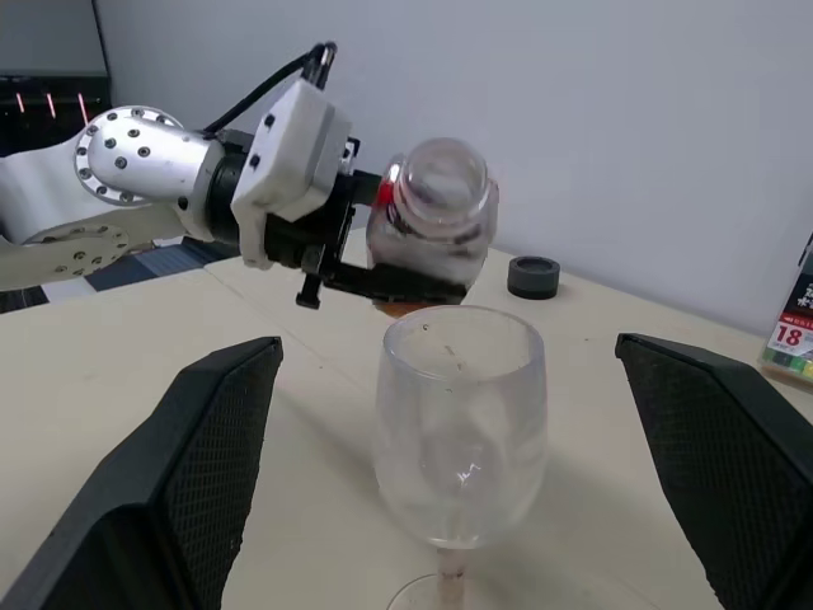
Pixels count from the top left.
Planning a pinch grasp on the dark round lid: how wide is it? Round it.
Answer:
approx. 6 centimeters
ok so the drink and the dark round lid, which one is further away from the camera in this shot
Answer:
the dark round lid
